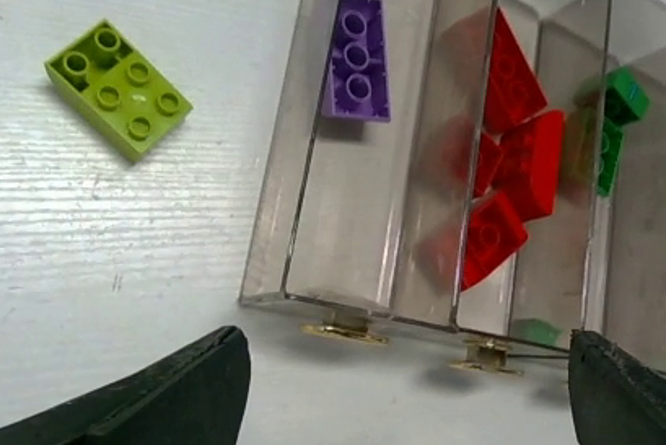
<question>Gust hitting the yellow-green lego seen at x=118, y=90 on its outward-facing side: would it move right or left in the photo?</question>
<answer>right</answer>
<question>Starting at the yellow-green lego seen at x=118, y=90 in the picture, which horizontal direction leads away from the purple lego seen at x=355, y=79, left or right?</question>
<answer>left</answer>
